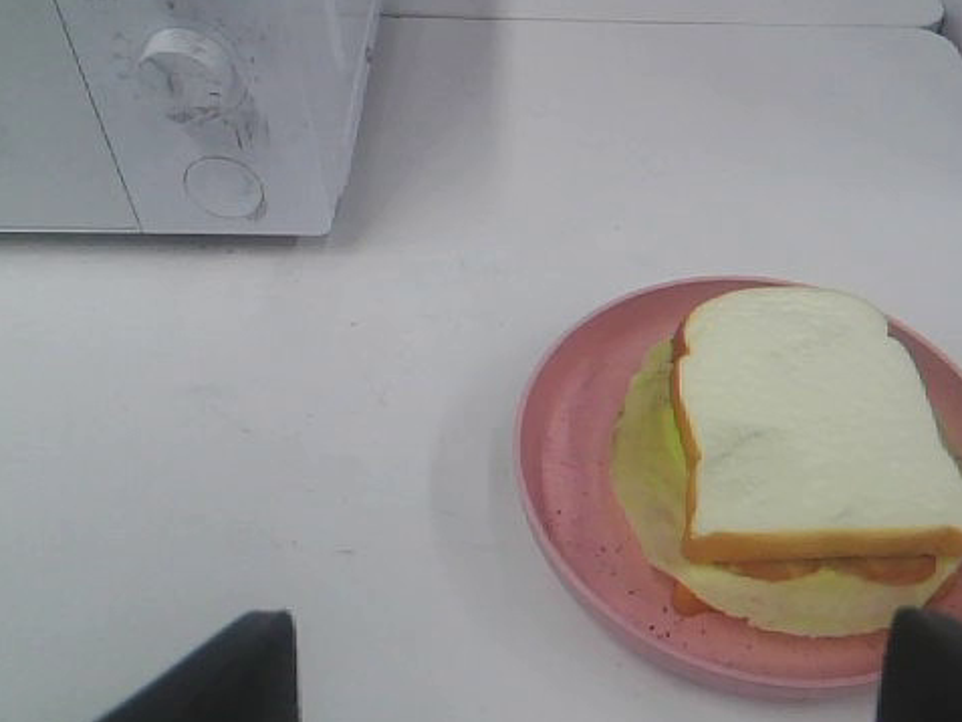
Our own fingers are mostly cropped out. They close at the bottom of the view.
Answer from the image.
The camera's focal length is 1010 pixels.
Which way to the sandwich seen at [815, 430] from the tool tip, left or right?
right
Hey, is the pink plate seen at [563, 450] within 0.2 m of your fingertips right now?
no
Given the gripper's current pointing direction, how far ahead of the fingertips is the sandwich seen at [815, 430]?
26.5 cm
